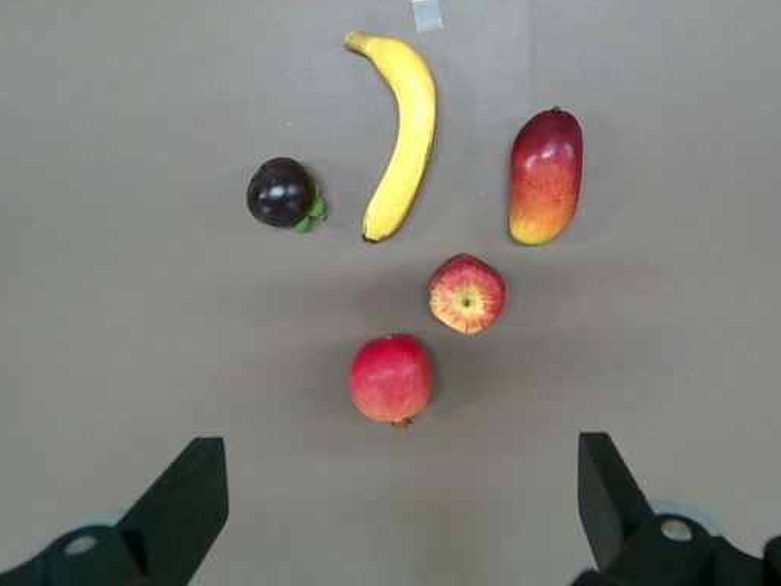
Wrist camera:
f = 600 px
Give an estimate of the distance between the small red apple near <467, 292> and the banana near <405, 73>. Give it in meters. 0.197m
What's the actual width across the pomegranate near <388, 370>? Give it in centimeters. 7.3cm
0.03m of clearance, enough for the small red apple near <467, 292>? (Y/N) N
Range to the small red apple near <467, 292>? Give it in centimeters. 52.1cm
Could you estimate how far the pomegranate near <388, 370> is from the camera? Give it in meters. 0.536m
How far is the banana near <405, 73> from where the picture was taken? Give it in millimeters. 518mm
